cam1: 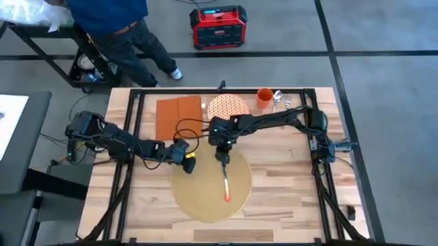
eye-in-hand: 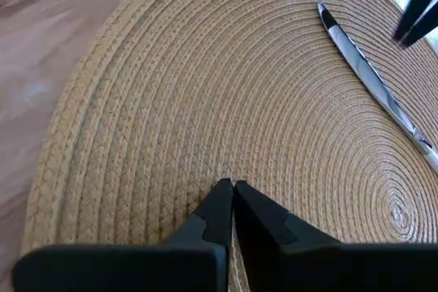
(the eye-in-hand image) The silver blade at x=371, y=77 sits 13.0 centimeters from the gripper's fingertips.
